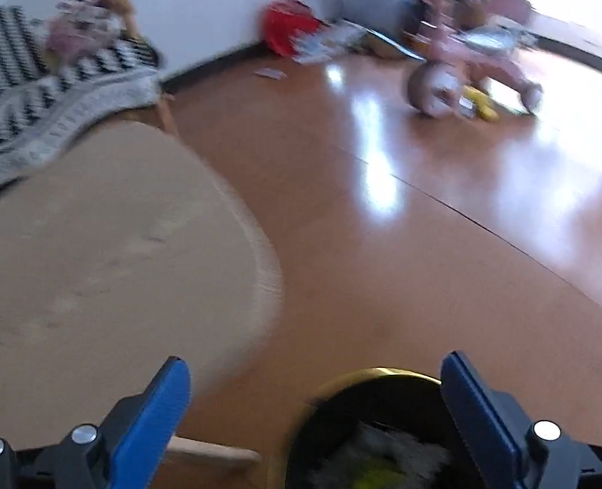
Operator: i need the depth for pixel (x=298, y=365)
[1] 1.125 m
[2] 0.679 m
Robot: [2] 0.679 m
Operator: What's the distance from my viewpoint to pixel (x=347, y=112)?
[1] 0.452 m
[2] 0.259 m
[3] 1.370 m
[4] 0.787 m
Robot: [3] 1.370 m
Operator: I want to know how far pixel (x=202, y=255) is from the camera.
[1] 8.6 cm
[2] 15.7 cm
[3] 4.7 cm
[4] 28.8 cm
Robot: [4] 28.8 cm
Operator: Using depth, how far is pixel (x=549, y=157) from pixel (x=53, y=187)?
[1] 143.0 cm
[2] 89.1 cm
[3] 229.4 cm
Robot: [1] 143.0 cm
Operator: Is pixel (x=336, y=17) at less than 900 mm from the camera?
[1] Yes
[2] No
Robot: [2] No
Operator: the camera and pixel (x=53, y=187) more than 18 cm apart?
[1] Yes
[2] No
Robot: [1] Yes
